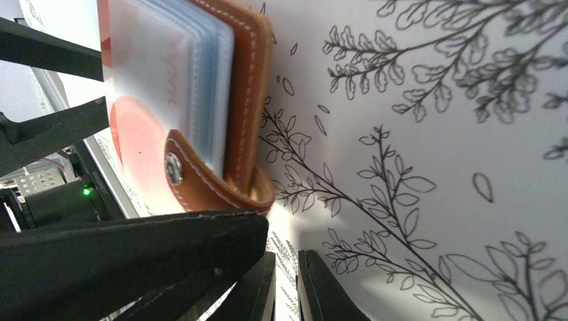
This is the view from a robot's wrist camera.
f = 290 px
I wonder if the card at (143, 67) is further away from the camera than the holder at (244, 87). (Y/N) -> Y.
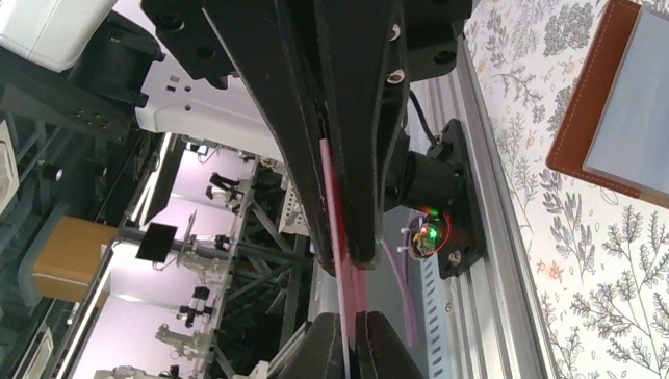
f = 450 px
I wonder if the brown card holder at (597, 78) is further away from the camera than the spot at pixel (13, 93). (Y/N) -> N.
